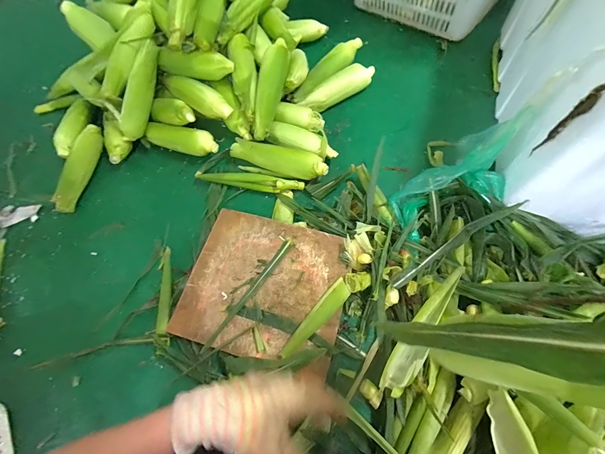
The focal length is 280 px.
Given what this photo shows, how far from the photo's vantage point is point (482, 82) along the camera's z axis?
67.9 centimetres

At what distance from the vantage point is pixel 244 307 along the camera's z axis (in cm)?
50.5

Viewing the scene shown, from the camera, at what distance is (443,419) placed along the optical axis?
39.8 centimetres

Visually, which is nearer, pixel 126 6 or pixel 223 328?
pixel 223 328

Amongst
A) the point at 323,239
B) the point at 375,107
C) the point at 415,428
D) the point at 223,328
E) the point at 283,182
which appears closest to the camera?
the point at 415,428

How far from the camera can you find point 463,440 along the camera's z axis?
37.0cm

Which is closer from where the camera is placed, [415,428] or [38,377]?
[415,428]

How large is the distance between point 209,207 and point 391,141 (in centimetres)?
44.7

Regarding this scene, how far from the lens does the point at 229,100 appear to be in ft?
2.218

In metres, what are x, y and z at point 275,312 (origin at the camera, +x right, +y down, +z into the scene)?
(-0.049, 0.157, 0.502)

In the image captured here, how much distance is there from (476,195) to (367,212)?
0.203 meters

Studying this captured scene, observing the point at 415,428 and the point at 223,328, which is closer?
the point at 415,428

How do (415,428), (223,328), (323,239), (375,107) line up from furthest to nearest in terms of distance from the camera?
(375,107)
(323,239)
(223,328)
(415,428)

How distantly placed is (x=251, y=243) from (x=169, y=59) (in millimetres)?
470

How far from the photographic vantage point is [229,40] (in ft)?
2.153

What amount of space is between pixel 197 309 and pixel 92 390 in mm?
239

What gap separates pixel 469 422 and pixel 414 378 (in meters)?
0.080

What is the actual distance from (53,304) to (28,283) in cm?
8.9

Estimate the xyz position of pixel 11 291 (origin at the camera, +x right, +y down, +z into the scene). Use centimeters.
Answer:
(-61.9, 13.7, 58.4)

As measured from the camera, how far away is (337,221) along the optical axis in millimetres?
574

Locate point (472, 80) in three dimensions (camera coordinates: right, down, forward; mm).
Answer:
(424, -363, 686)

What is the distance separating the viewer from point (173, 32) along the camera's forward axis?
0.609 metres

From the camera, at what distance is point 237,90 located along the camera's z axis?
642 mm
